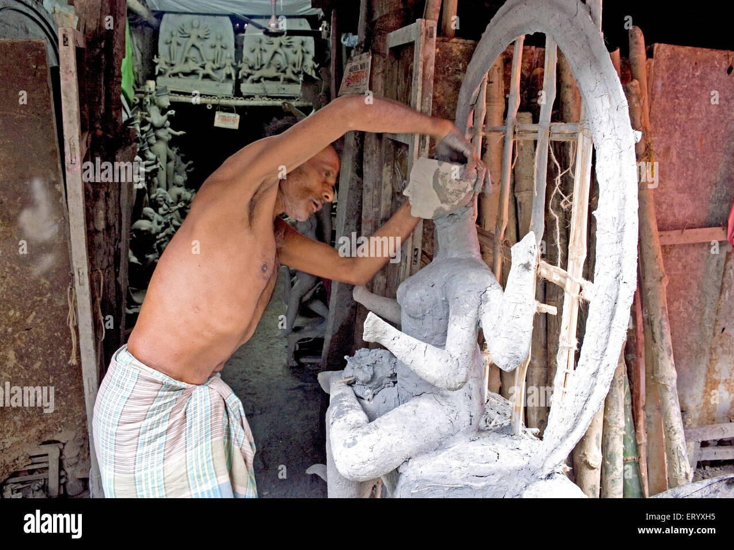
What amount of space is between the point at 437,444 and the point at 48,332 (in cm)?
258

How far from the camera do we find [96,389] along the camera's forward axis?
9.62ft

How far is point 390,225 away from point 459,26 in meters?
1.51

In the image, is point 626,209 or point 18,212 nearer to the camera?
point 626,209

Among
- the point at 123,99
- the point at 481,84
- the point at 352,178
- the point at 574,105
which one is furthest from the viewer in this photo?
the point at 123,99

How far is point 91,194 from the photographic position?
9.84ft

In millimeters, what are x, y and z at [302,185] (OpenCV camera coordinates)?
(-288, -402, 2353)

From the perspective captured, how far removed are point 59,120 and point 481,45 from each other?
2.54 m

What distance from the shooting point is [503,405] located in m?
2.30

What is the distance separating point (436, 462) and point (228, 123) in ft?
17.8

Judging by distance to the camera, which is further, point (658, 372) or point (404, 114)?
point (658, 372)

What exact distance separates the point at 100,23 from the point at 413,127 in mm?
1984

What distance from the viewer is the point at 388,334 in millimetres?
1879

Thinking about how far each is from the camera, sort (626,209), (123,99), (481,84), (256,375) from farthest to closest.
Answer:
(123,99) > (256,375) > (481,84) > (626,209)

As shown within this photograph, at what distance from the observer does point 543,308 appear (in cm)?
210

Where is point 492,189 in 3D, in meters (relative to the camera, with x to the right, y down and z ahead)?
(0.59, -0.40, 2.47)

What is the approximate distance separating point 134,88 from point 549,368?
6.50m

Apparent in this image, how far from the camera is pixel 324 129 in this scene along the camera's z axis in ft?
6.55

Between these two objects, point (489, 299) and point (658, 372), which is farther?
point (658, 372)

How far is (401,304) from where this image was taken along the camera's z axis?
7.51 feet

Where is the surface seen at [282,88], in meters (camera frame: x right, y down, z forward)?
(-1.33, -2.93, 8.29)

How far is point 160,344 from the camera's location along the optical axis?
2.26 m

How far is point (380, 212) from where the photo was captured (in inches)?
132
